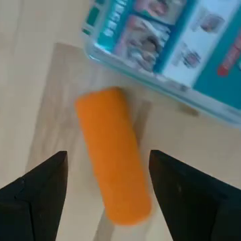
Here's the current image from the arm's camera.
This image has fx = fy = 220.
### Where is the green first-aid box @ 197,53 left-right relative to the gripper fingers, and how far?
[A] 5.0 cm to the right [B] 5.0 cm to the left
A

### What up/down adjustment of the end effector, in its own frame, centers it on the green first-aid box @ 197,53?
[A] 5.0 cm down [B] 5.0 cm up
B

### Determine whether the gripper is lined up with the orange tube @ 112,157 to a tolerance of 4 cm.
[A] Yes [B] No
A

### The green first-aid box @ 197,53 — how far ahead of the fingertips along the approach axis?
[A] 1.8 cm [B] 9.4 cm [C] 5.4 cm [D] 3.1 cm
D

### Tell me whether the jaws would still fall short of the orange tube @ 112,157 once pushed 7.5 cm along their axis.
[A] Yes [B] No
B

